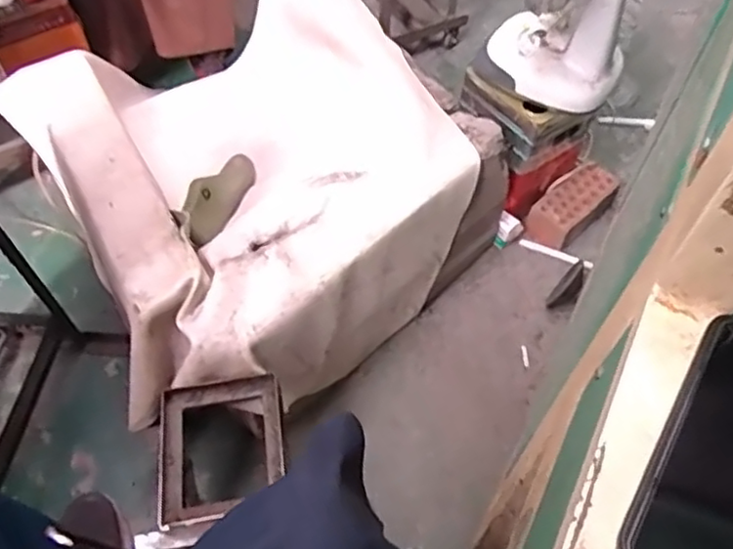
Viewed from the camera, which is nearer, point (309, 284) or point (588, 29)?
point (309, 284)

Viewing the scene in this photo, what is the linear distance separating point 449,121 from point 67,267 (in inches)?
36.34

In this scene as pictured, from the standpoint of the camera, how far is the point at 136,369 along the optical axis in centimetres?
107.1

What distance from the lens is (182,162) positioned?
1.445m

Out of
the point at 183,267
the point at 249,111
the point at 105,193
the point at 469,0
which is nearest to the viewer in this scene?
the point at 183,267

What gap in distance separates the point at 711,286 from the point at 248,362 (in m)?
0.767

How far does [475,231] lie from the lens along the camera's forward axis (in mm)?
1401

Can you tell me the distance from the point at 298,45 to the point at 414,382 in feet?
2.780

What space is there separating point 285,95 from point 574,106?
0.647m

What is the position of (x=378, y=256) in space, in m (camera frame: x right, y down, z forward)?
(0.022, -0.033, 1.158)

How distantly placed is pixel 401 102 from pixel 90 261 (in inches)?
31.33

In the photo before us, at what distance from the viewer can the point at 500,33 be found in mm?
1422

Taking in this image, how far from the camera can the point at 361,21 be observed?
151.2cm

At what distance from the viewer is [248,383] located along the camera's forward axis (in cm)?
104.7

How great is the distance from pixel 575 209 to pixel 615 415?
49.37 inches

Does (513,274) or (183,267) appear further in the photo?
(513,274)

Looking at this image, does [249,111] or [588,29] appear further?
[249,111]

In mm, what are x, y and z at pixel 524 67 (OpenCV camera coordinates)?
(340, -445, 1358)

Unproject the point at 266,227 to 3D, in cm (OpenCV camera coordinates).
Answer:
(-17.7, -8.4, 111.4)

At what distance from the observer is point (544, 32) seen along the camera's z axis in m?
1.379

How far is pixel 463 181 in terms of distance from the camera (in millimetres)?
1241

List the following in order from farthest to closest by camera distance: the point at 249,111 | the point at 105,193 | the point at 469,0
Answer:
the point at 469,0 > the point at 249,111 > the point at 105,193

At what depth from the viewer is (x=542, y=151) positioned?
1472mm
